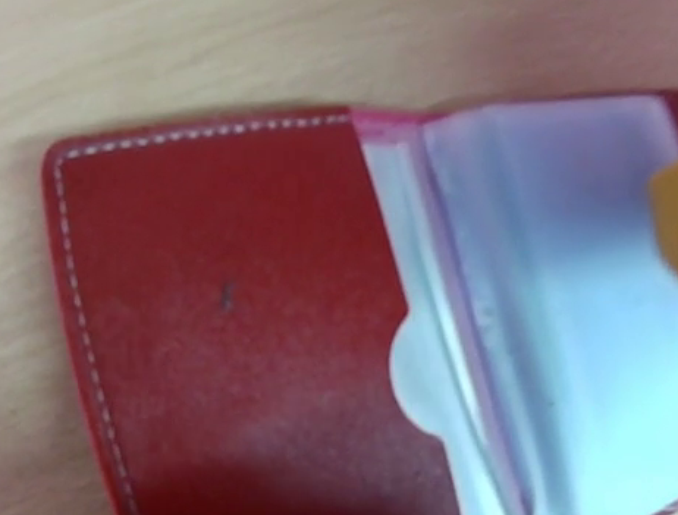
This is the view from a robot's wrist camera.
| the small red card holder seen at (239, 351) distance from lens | 4in |
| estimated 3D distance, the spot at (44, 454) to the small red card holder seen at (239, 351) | 2in |
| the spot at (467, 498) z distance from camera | 4in |
